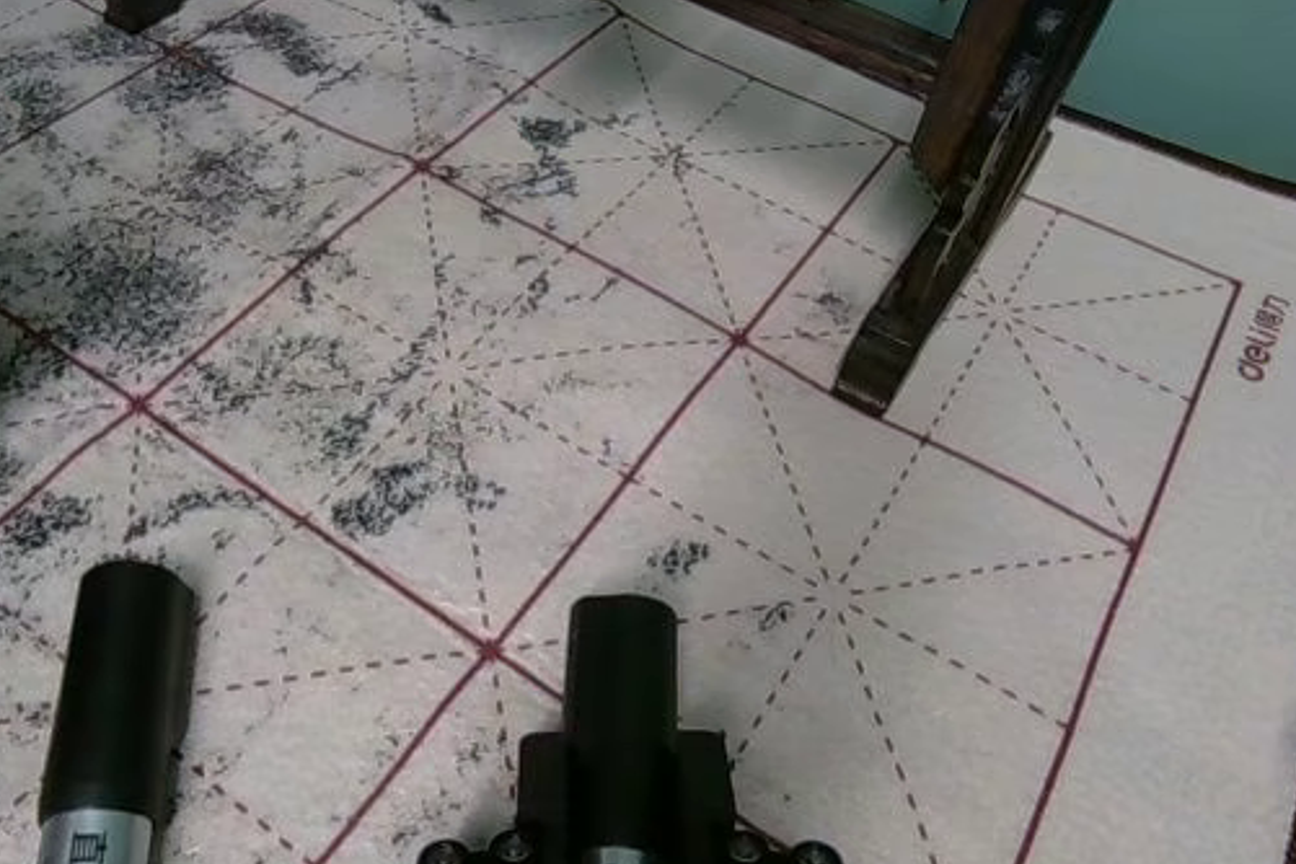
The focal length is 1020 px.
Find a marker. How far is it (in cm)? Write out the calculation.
Location: (122, 702)
Endpoints: (40, 805), (159, 828)
Size in pixels = sqrt((159 - 40)**2 + (828 - 805)**2) = 121 px
Physical size ~ 1.9 cm
Distance from the camera = focal length * physical size / size in pixels = 1020 * 1.9 / 121 = 16.0 cm
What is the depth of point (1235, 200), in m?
0.288
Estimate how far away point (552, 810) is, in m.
0.149
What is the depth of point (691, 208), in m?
0.275
